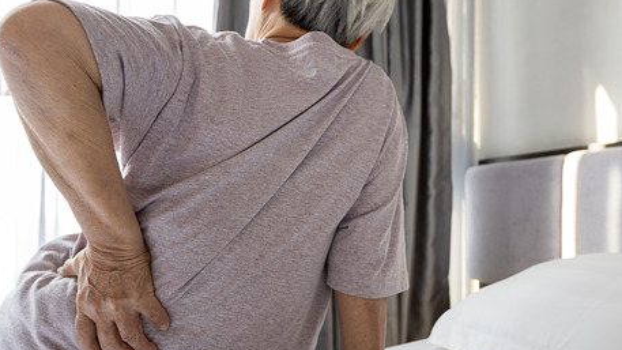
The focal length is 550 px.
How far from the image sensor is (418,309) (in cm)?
228

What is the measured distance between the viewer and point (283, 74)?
0.82 meters

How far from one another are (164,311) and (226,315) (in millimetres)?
88

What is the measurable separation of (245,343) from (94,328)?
21 cm

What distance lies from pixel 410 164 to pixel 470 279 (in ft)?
1.89

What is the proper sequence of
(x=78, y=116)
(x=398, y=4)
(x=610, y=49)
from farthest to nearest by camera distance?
(x=398, y=4)
(x=610, y=49)
(x=78, y=116)

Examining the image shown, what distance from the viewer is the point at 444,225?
232 cm

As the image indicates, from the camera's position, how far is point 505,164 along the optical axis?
82.0 inches

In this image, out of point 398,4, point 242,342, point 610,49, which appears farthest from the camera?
point 398,4

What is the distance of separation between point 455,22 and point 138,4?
53.7 inches

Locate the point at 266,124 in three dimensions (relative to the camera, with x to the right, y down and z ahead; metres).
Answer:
(-0.06, -0.07, 0.78)

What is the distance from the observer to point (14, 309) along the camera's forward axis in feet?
2.72

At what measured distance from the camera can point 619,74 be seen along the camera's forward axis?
70.2 inches

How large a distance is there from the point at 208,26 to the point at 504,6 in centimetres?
122

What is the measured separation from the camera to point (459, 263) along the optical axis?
2.46m

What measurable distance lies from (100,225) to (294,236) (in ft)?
0.89

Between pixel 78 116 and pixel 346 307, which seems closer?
pixel 78 116

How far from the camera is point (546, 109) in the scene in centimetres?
206

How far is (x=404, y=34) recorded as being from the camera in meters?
2.33

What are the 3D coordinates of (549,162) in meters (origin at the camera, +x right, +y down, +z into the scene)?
(0.81, -0.04, 1.88)

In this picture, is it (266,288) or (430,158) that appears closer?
(266,288)

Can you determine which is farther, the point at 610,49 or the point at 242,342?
the point at 610,49

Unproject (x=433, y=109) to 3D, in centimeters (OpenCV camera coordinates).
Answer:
(51, -27, 232)
